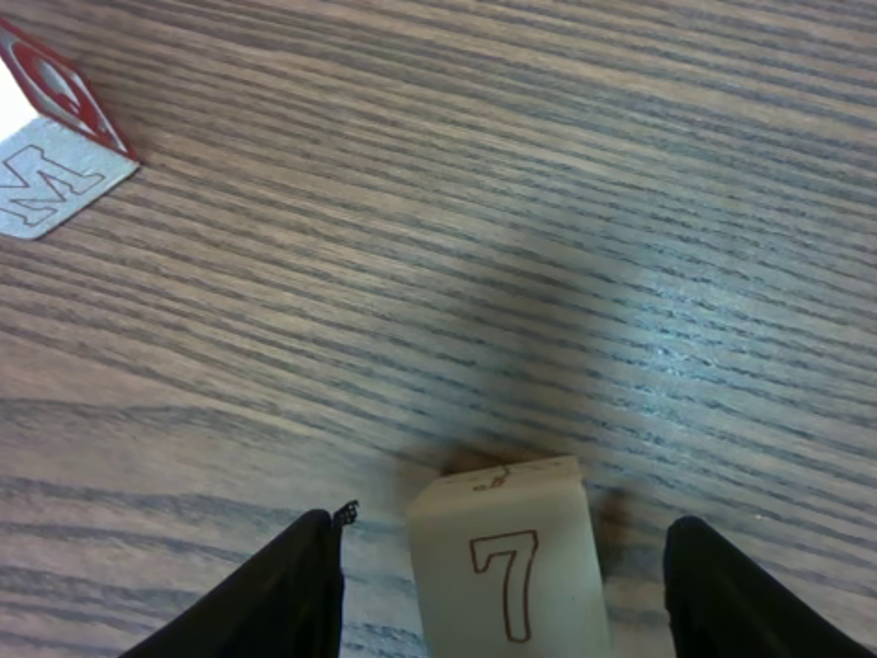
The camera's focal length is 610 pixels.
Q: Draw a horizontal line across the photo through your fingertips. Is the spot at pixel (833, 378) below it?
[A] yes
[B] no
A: [B]
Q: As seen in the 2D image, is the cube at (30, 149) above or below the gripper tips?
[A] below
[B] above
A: [B]
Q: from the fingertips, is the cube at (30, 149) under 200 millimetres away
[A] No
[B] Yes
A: [B]
